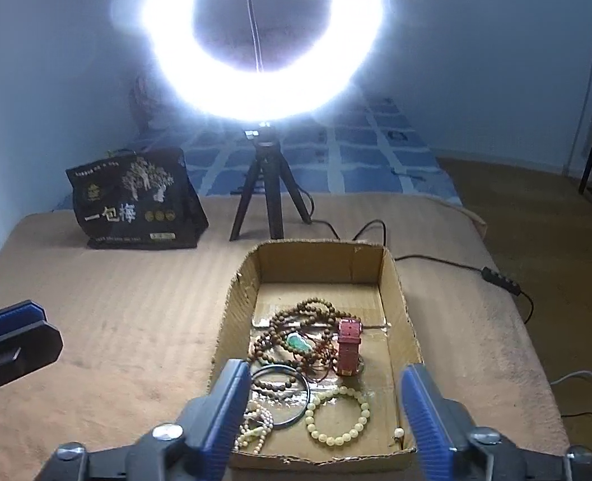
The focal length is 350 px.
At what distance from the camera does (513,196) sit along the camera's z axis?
4.447ft

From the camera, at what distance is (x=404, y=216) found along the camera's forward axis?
0.58 metres

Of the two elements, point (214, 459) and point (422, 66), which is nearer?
point (214, 459)

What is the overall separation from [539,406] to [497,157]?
175.4cm

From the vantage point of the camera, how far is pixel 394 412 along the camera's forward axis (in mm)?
286

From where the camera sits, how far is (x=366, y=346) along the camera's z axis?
14.09 inches

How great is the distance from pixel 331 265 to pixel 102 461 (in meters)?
0.38

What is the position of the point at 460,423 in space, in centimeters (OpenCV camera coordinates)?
(4.3, 4.7, 7.3)

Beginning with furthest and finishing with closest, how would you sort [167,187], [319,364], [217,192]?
[217,192], [167,187], [319,364]

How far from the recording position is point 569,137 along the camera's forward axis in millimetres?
1469

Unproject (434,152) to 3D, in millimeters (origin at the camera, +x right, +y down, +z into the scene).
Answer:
(733, -490, 1703)

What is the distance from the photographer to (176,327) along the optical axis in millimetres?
400

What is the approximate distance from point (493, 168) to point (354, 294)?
63.69 inches

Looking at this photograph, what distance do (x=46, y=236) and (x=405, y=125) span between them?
1.11 meters

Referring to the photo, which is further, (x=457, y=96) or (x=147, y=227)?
(x=457, y=96)

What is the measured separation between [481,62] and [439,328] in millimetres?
1606

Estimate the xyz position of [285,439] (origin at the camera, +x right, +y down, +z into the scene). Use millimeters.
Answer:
(-12, 177, 272)

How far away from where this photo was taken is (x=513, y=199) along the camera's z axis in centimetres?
133.6

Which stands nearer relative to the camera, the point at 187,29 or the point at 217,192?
the point at 187,29

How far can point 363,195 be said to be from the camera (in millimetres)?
644

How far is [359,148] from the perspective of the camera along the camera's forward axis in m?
0.90

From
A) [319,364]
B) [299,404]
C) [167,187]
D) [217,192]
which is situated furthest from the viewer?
[217,192]

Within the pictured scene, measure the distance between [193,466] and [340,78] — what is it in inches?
15.11
